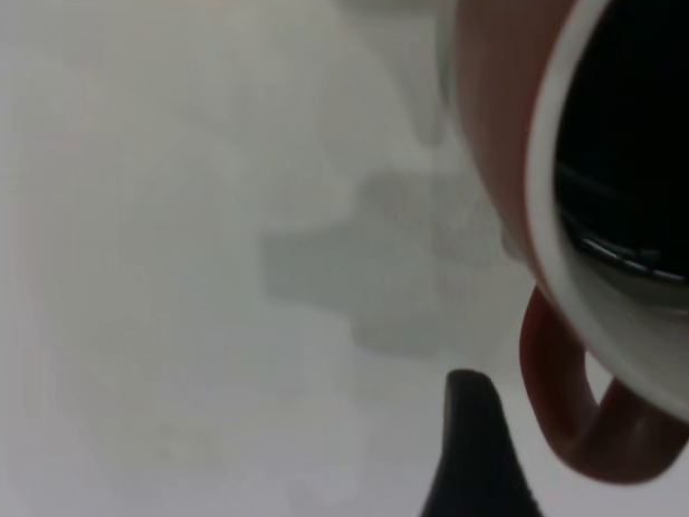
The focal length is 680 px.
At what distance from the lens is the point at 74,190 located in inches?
8.14

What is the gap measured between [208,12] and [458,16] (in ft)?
0.209

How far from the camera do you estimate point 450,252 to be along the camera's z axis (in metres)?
0.203

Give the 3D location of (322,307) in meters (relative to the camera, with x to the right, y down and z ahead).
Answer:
(-0.007, 0.016, 0.218)

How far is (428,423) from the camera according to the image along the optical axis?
0.775ft

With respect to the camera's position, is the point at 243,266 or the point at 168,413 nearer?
the point at 243,266

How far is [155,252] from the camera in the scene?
0.215 meters

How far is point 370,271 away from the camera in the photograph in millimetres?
210

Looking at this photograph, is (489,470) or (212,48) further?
(212,48)

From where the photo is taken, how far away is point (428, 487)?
0.821 feet

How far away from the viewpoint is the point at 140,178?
20.3cm

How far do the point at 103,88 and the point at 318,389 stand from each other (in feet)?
0.382

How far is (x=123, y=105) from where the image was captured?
0.633 ft

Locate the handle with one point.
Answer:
[584,436]

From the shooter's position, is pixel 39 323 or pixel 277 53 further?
pixel 39 323

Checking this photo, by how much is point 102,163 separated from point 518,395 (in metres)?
0.149

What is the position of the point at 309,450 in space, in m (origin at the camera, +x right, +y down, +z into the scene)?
(-0.013, 0.070, 0.249)

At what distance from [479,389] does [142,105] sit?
0.419ft
